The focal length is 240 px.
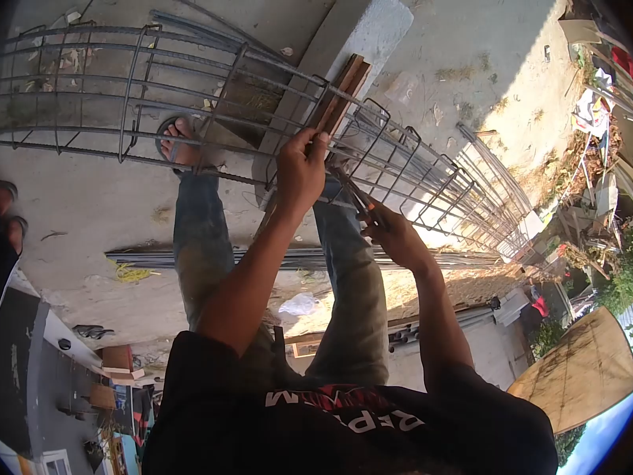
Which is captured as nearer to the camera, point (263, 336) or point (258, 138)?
point (263, 336)

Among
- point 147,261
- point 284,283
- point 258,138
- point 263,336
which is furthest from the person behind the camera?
point 284,283

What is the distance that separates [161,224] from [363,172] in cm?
80.3

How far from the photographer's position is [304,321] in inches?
80.59

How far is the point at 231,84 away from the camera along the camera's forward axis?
517 mm

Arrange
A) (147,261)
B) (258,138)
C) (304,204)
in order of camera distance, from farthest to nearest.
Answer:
(147,261) > (258,138) > (304,204)

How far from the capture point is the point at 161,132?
0.512 metres

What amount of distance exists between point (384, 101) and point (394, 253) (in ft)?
1.889

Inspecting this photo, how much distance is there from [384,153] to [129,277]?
123.1 cm

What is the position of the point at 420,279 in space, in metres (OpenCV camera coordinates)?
(0.176, 0.071, 0.380)

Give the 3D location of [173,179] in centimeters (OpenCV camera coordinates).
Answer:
(-45.0, -18.4, 66.2)

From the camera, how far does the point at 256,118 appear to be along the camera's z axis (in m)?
0.628

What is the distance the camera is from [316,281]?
5.091ft

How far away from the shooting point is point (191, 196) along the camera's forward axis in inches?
19.68

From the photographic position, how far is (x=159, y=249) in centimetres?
85.6

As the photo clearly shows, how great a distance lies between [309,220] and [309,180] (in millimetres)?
751

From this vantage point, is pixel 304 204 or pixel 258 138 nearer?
pixel 304 204

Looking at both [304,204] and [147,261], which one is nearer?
[304,204]

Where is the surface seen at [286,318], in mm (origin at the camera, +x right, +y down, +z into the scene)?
(-240, 662, 1894)

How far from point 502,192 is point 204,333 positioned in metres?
1.865

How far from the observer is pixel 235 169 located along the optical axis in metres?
0.747

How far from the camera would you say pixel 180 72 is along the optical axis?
427 millimetres

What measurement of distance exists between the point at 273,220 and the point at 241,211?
63.7 centimetres
